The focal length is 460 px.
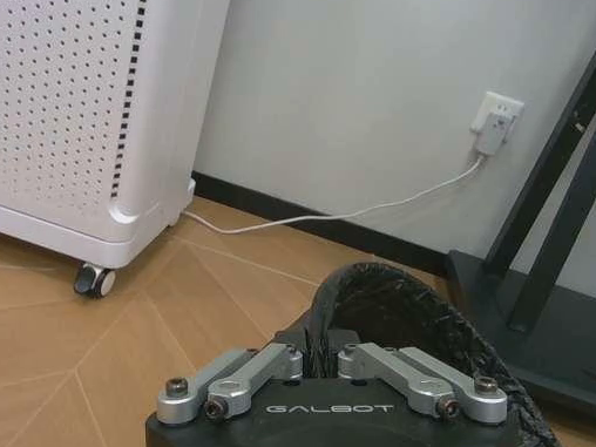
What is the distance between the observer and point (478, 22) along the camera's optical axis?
931mm

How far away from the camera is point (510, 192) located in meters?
1.044

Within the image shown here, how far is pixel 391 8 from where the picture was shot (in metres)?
0.942

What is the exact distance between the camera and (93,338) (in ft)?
2.014

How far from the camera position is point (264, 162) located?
3.592 feet

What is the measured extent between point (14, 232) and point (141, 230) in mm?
175

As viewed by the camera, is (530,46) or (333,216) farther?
(333,216)

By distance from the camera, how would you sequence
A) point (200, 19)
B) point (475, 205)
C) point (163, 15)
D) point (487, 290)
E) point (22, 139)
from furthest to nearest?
point (475, 205) > point (487, 290) > point (200, 19) > point (22, 139) > point (163, 15)

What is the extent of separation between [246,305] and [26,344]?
1.104 ft

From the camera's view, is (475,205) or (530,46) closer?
(530,46)

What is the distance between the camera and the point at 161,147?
26.27 inches

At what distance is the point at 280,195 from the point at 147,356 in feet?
1.917

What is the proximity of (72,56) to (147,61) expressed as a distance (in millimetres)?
90

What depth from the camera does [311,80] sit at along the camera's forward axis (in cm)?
101.3

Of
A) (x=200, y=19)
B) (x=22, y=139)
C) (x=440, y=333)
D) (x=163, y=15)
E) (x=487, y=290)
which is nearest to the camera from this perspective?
(x=440, y=333)

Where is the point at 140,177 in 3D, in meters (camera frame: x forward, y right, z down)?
(0.635, -0.217, -0.062)

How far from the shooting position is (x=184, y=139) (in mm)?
769

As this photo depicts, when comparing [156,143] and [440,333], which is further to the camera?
[156,143]

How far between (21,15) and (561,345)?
3.136ft

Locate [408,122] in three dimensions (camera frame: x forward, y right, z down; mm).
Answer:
(1018, 243, -220)

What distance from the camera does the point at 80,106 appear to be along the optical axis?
22.76 inches

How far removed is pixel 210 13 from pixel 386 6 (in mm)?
414

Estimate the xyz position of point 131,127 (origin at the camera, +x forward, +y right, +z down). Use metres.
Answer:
(0.592, -0.213, -0.123)
